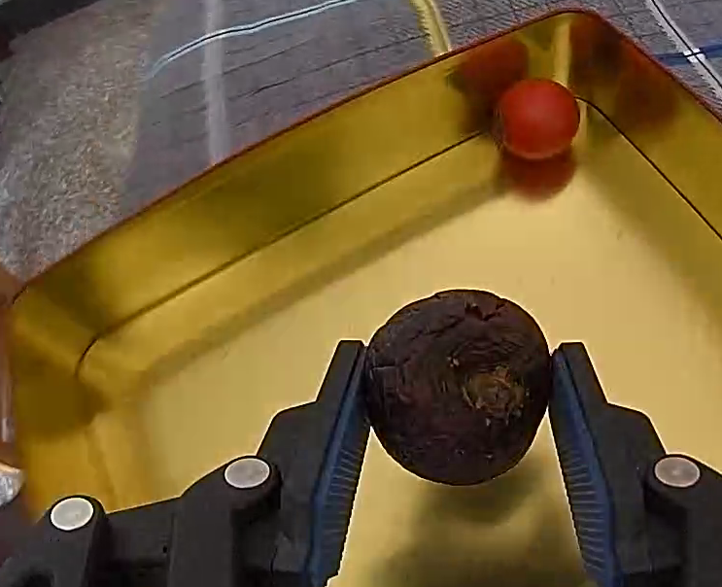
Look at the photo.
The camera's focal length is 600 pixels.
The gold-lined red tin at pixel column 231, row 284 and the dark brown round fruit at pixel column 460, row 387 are 13.4 centimetres apart.
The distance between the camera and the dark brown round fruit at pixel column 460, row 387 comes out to 10.9 centimetres.
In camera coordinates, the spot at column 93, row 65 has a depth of 139.3 centimetres.
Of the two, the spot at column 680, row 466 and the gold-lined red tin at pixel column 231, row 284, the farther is the gold-lined red tin at pixel column 231, row 284.
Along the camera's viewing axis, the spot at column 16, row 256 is 115.0 centimetres out.
